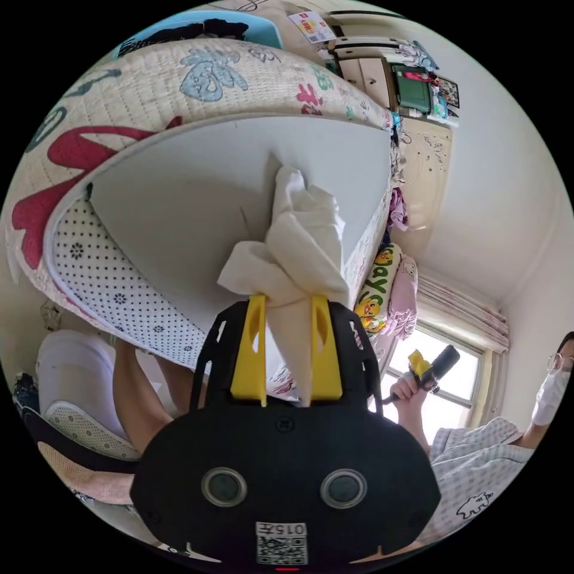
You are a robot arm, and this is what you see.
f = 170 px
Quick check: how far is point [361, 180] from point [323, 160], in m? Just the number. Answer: 0.278
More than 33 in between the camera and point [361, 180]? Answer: No.
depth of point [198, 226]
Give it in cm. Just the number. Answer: 12.2
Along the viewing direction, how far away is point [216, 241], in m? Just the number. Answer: 0.142
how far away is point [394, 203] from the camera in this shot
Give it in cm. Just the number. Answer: 135.8
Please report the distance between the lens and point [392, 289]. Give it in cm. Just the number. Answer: 130.8
